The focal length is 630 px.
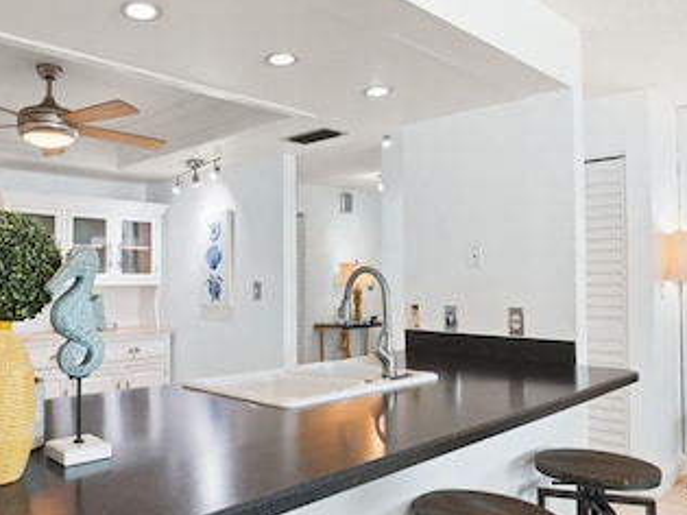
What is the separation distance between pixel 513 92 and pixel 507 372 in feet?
3.97

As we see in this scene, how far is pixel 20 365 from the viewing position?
1.00m

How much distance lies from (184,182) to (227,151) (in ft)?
3.75

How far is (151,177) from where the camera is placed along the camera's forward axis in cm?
530

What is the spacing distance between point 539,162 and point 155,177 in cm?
342

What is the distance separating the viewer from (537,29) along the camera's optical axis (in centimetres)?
263

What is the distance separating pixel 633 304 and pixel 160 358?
3510 millimetres

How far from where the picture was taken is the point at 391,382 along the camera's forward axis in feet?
7.01

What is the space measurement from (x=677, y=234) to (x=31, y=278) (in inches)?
147

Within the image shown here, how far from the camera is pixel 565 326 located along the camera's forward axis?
2910 millimetres

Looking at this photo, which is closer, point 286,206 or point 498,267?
point 498,267

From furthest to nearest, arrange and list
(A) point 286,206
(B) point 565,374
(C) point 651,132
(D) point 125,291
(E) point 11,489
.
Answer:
(D) point 125,291
(A) point 286,206
(C) point 651,132
(B) point 565,374
(E) point 11,489

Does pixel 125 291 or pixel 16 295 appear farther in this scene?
pixel 125 291

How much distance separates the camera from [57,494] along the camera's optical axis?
0.97m

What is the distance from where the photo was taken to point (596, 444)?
399 cm

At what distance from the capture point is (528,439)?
7.94 feet

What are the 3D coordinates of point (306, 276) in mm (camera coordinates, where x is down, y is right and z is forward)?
(206, -434, 6710)

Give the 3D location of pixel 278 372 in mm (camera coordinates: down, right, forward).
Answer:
(457, -271, 2459)

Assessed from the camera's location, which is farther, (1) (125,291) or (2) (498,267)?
(1) (125,291)

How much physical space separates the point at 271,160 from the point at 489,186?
1.97 m

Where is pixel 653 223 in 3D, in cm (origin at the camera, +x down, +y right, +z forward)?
(-18, 170, 389)

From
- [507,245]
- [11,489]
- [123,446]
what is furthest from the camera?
[507,245]

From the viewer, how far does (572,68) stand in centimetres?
289
